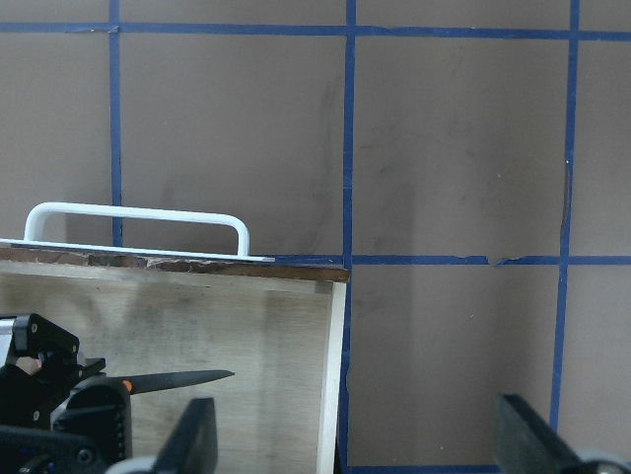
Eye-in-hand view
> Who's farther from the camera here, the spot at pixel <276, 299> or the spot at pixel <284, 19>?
the spot at pixel <284, 19>
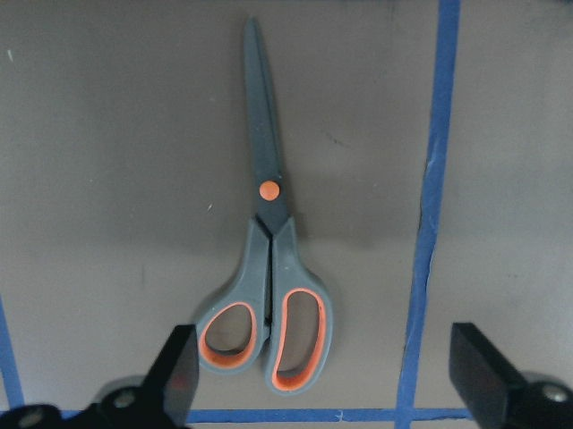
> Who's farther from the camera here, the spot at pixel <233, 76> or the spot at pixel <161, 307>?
the spot at pixel <161, 307>
